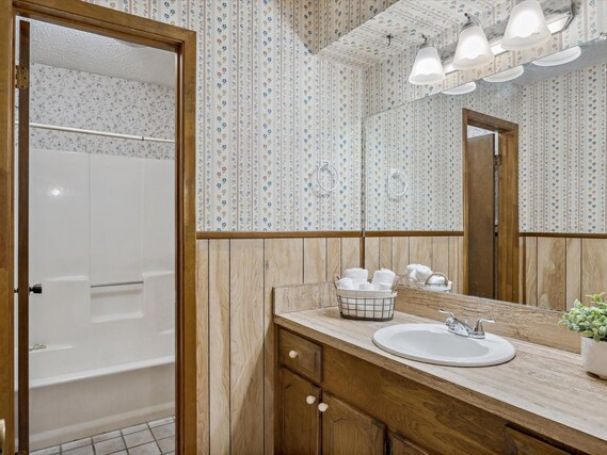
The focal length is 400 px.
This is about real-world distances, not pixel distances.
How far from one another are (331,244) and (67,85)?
8.26 ft

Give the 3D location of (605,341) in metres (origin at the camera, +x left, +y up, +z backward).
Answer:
(-0.82, -0.31, -1.11)

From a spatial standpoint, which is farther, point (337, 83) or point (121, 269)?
point (121, 269)

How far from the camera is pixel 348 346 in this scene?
1438 millimetres

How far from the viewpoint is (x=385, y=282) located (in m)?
1.90

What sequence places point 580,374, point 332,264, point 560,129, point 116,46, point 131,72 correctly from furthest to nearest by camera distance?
point 131,72 > point 116,46 > point 332,264 > point 560,129 > point 580,374

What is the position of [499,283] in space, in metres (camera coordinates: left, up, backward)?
(-0.78, -0.22, -1.61)

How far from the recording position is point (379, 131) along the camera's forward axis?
214cm

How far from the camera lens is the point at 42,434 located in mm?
2191

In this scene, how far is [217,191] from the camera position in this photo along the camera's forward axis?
1.77m

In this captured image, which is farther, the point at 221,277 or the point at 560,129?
the point at 221,277

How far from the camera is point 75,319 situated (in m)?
2.84

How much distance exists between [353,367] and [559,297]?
0.76 m

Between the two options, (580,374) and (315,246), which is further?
(315,246)

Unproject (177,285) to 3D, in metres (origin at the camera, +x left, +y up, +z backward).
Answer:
(0.55, -0.25, -1.71)

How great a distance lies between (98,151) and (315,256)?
7.19 feet

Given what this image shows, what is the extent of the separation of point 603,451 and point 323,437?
3.34ft

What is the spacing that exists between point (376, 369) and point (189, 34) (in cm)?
155

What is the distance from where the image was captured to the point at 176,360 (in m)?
1.72

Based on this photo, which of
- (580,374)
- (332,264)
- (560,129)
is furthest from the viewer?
(332,264)

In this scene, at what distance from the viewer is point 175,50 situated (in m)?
1.72

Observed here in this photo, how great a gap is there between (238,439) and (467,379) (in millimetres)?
1197

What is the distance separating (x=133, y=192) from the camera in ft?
10.3
